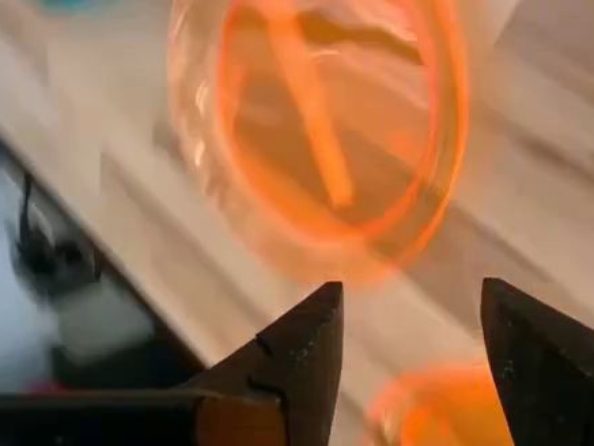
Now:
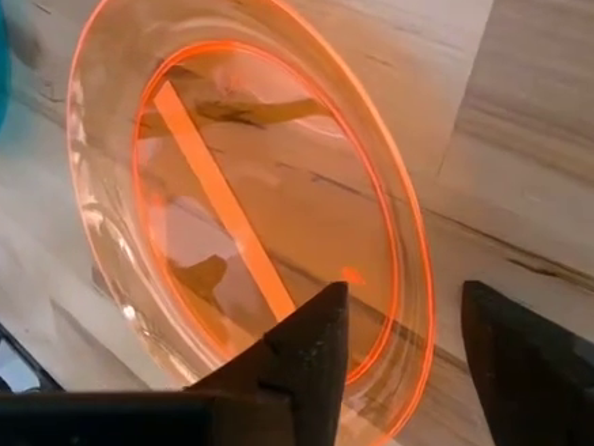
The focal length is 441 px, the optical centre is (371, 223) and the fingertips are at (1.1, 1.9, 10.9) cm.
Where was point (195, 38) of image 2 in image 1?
out of view
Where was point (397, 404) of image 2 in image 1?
[408, 243]
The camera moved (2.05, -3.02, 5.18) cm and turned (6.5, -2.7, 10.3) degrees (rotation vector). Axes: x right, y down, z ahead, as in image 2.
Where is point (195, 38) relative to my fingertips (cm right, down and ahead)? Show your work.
Same point in image 1: out of view, so can't triangulate
Depth: about 13.4 cm
Right of the camera = (x - centre x) * depth / focal length = (195 - 371) * 13.4 / 441 = -5.3 cm
Down from the camera = (y - centre y) * depth / focal length = (38 - 223) * 13.4 / 441 = -5.6 cm
From the fingertips = (right, down, depth) - fingertips = (-5.3, -5.6, 13.4) - (1.1, 1.9, 10.9) = (-6.4, -7.5, 2.5) cm
Between the fingers? no
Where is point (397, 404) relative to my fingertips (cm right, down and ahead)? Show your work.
Same point in image 1: (408, 243)
Lens distortion: small
Without the rotation = (408, 243) rotated by (-6.5, 2.7, -10.3) degrees = (437, 285)
Parallax in y = 285 - 404 = -119 px
Pixels from centre = 285 - 223 = 62 px
Depth = (focal length * move down - pixels from centre * move ahead) / parallax = (441 * (-3.02) - 62 * 5.18) / (-119) = (-1331.82 - 321.16) / (-119) = -1652.98 / (-119) = 13.9 cm
Right of the camera = (x - centre x) * depth / focal length = (397 - 371) * 13.9 / 441 = 0.8 cm
Down from the camera = (y - centre y) * depth / focal length = (404 - 223) * 13.9 / 441 = 5.7 cm
From the fingertips = (right, down, depth) - fingertips = (0.8, 5.7, 13.9) - (1.1, 1.9, 10.9) = (-0.3, 3.8, 3.0) cm
Between the fingers? no
